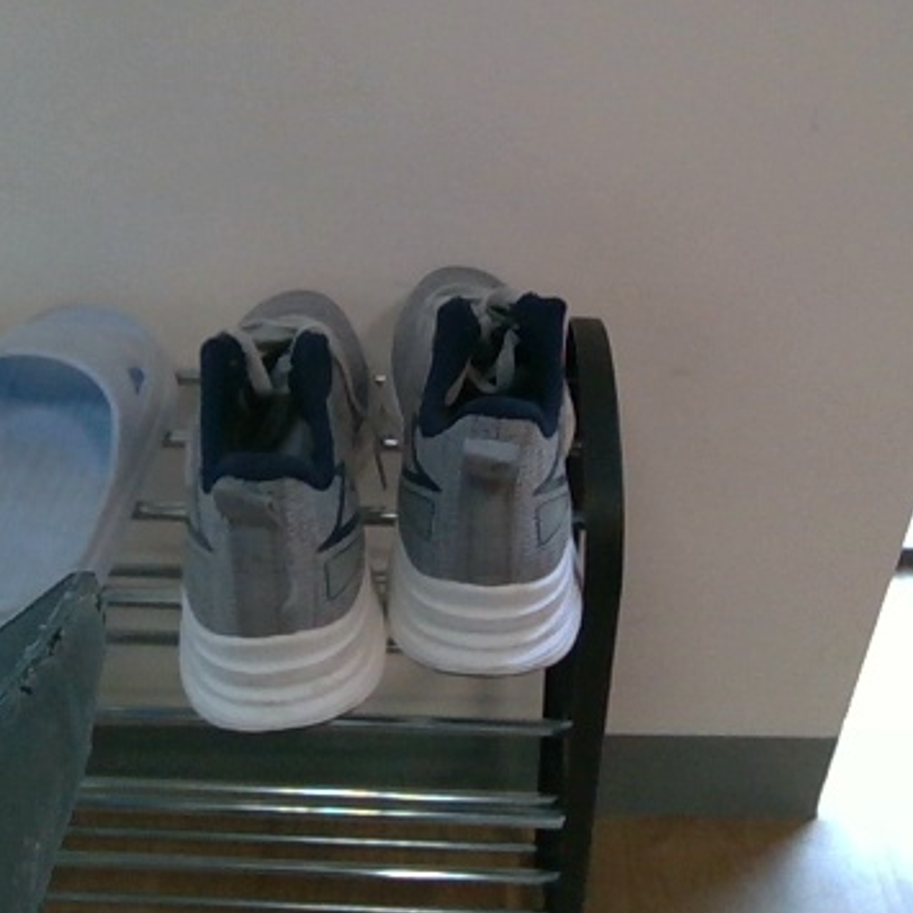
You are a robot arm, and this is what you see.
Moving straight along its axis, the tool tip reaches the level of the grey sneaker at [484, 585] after 23 cm.
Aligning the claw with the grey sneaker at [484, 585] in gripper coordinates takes 1 cm right and 20 cm down.
